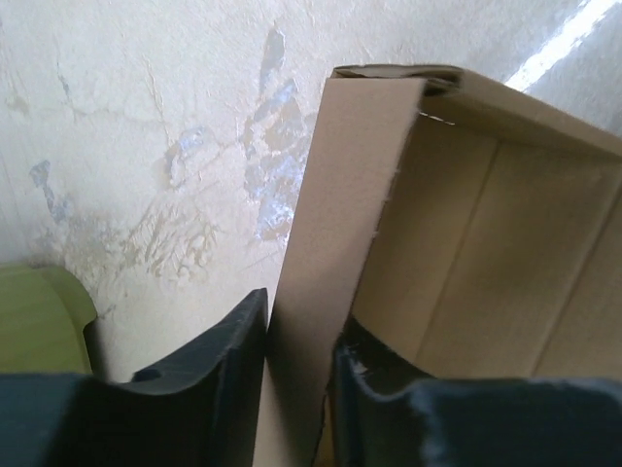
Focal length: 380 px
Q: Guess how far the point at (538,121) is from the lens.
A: 10.0 centimetres.
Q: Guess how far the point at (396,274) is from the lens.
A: 16.0 centimetres.
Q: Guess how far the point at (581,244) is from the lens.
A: 13.7 centimetres.
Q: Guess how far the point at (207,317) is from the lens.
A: 25.8 centimetres.
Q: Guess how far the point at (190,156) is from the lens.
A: 24.3 centimetres.
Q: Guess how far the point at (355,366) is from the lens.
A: 7.7 centimetres.
